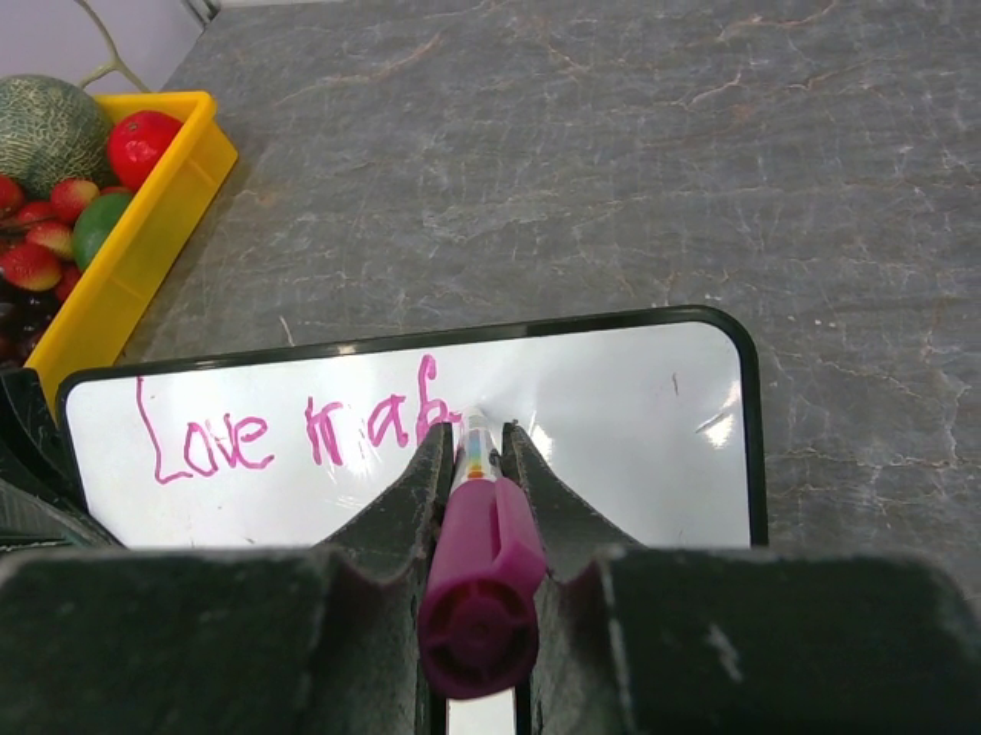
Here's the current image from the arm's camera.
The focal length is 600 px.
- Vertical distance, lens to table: 32 centimetres
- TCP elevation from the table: 19 centimetres
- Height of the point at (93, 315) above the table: 4 centimetres
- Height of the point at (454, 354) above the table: 14 centimetres
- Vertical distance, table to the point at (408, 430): 13 centimetres
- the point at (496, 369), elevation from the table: 14 centimetres
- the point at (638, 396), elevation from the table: 13 centimetres
